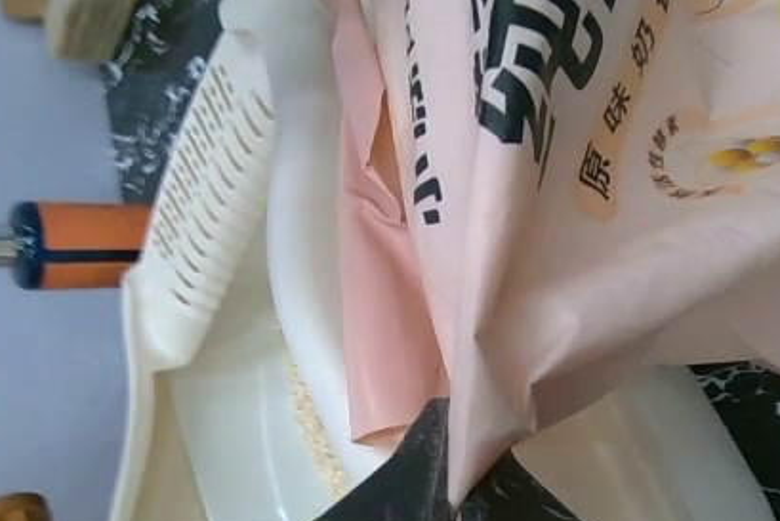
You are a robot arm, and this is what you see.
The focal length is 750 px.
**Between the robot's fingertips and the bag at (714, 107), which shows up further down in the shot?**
the robot's fingertips

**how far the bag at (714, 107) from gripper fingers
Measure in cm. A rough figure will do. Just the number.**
8

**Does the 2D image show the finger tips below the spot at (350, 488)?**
no

